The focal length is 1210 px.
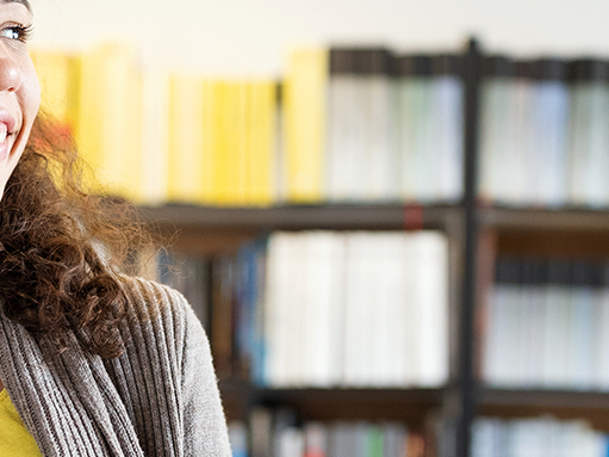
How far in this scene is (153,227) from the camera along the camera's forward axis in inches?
91.4

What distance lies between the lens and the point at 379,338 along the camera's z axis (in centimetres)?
235

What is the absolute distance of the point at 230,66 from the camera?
264 cm

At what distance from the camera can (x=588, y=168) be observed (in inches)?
94.6

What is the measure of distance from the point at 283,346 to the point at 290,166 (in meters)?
0.34

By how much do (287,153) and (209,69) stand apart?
0.40 m

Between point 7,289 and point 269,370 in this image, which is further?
point 269,370

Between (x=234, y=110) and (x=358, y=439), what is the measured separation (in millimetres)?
676

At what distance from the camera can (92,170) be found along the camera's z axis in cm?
121

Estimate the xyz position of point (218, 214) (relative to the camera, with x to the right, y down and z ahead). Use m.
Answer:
(-0.16, -0.03, 2.32)

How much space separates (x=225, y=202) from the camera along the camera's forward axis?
2.32 metres

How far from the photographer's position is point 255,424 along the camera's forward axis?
2.34m

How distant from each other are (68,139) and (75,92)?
1103 mm

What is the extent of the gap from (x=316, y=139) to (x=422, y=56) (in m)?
0.26

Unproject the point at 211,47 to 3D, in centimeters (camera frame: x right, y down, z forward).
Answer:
(-20, -40, 264)

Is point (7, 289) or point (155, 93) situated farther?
point (155, 93)

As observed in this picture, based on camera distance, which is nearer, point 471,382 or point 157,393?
point 157,393

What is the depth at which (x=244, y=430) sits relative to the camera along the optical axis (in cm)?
234

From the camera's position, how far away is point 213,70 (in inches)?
103

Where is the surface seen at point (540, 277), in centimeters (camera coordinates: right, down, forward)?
(45, 9, 240)

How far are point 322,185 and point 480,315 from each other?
39cm
